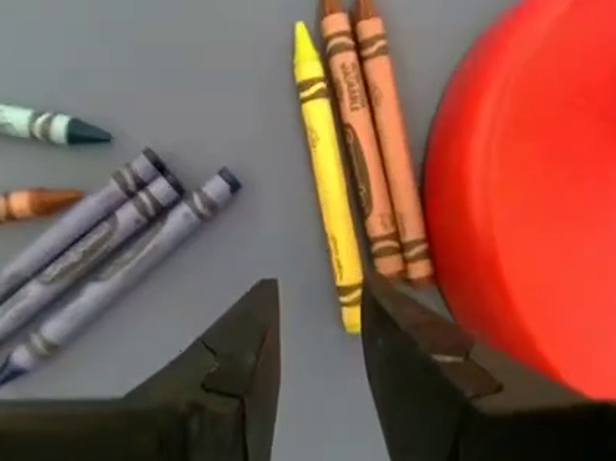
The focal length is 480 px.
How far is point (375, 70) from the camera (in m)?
0.138
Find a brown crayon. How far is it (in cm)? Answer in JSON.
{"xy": [370, 25], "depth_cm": 13.8}
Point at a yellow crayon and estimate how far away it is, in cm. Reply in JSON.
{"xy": [308, 65], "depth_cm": 13.8}
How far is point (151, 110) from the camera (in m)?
0.143
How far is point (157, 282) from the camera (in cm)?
14.3
